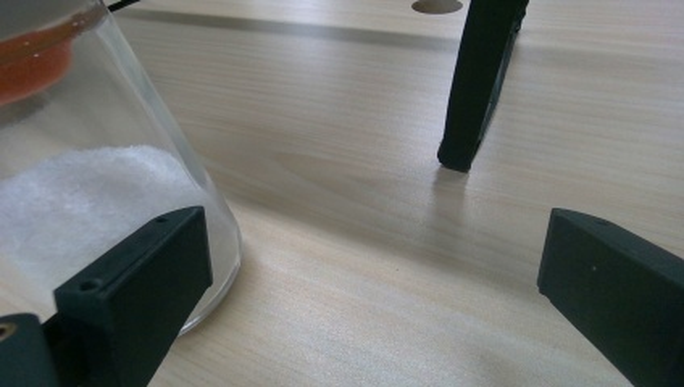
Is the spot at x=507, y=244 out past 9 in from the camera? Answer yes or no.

No.

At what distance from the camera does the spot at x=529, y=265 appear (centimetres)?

13 cm.

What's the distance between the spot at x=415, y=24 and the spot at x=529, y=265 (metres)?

0.24 m.

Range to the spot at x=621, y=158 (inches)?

7 in.

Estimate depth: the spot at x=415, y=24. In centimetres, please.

30 cm.

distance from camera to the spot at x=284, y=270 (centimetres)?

14 cm.

